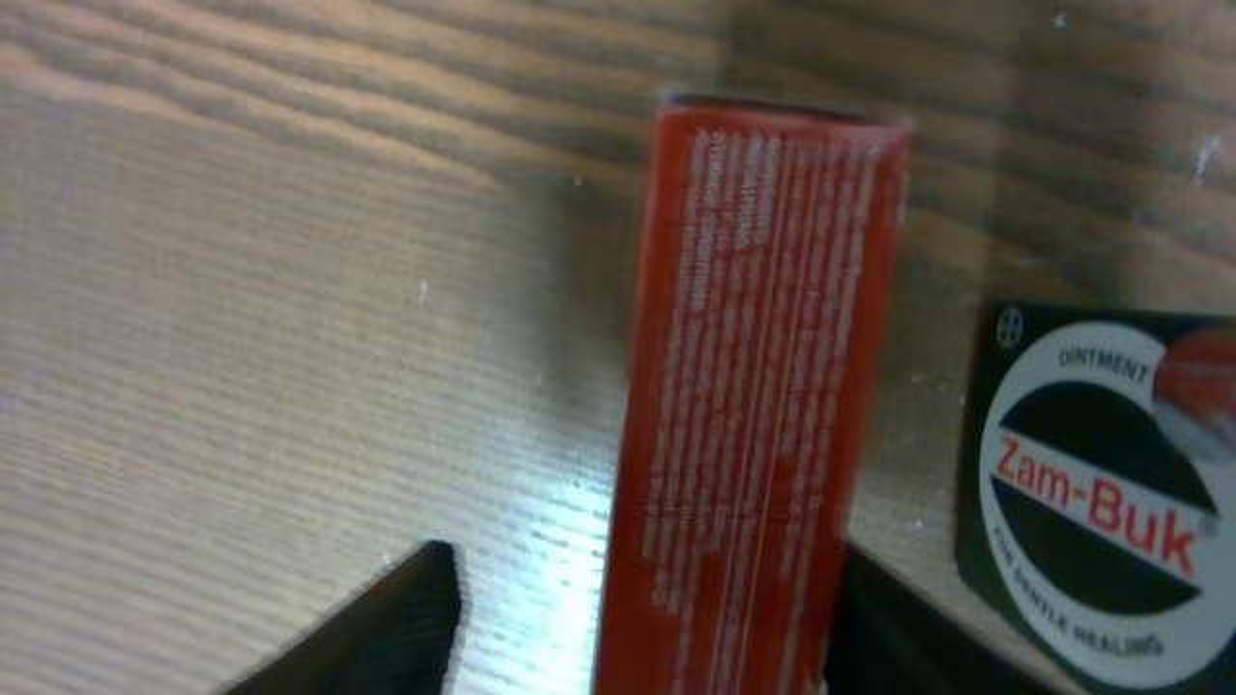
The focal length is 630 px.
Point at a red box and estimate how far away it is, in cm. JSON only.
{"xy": [779, 176], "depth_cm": 6.6}
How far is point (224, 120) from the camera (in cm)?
15.1
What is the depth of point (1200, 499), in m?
0.081
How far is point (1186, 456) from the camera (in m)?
0.083
